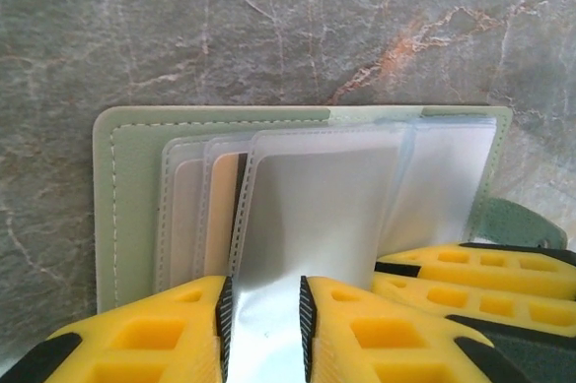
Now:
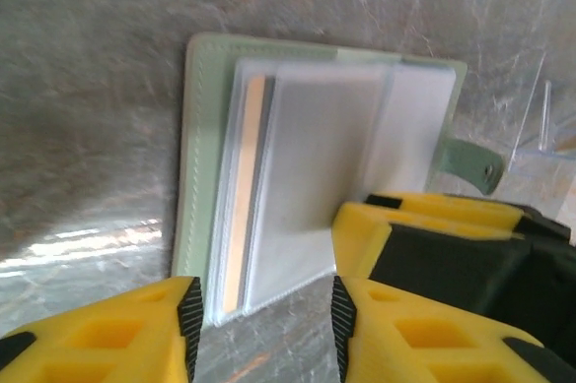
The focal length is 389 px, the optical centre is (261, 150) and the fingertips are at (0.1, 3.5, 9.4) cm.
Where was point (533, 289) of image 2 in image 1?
out of view
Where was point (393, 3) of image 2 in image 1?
[475, 71]
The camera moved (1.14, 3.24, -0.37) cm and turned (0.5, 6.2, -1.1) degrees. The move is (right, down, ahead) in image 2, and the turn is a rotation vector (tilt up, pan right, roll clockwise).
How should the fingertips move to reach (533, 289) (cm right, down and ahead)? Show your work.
In image 1: out of view, so can't triangulate
Depth ≈ 10.7 cm
Right of the camera = (x - centre x) × depth / focal length = (533 - 261) × 10.7 / 389 = 7.5 cm
Down from the camera = (y - centre y) × depth / focal length = (289 - 150) × 10.7 / 389 = 3.8 cm
From the fingertips = (right, down, depth) - fingertips = (7.5, 3.8, 10.7) - (0.1, 3.5, 9.4) = (7.4, 0.3, 1.3) cm
If I closed now, would that point be between the fingertips? no
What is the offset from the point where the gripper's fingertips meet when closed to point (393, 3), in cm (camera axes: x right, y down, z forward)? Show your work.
In image 1: (475, 71)
Lens distortion: small
Corrected for the turn = (475, 71) rotated by (-0.5, -6.2, 1.1) degrees = (424, 82)
Disparity in y = 82 - 3 = 79 px
Pixels from centre = 82 - 150 = -68 px
Depth = (focal length × move down - pixels from centre × move ahead) / disparity = (389 × 3.24 - (-68) × (-0.37)) / 79 = (1260.36 - 25.16) / 79 = 1235.2 / 79 = 15.6 cm
Right of the camera = (x - centre x) × depth / focal length = (393 - 261) × 15.6 / 389 = 5.3 cm
Down from the camera = (y - centre y) × depth / focal length = (3 - 150) × 15.6 / 389 = -5.9 cm
From the fingertips = (right, down, depth) - fingertips = (5.3, -5.9, 15.6) - (0.1, 3.5, 9.4) = (5.2, -9.4, 6.2) cm
If I closed now, would that point be between the fingertips? no
